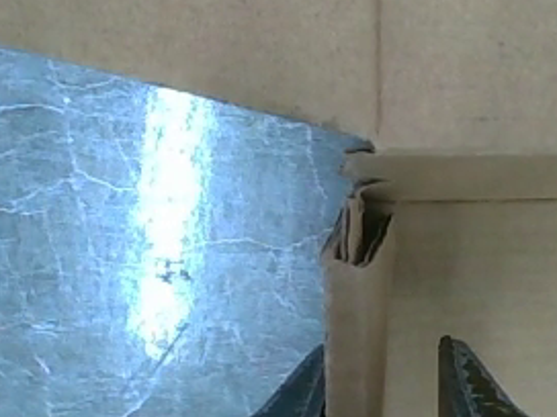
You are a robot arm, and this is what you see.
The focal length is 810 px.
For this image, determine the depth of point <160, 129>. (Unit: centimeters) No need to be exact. ~16 cm
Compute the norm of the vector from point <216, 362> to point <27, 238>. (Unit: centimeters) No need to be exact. ~4 cm
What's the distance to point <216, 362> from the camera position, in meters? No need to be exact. ~0.17 m
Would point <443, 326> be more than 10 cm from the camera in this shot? yes
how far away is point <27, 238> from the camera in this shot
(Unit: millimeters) ~168 mm
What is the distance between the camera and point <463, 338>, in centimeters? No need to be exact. ~16 cm
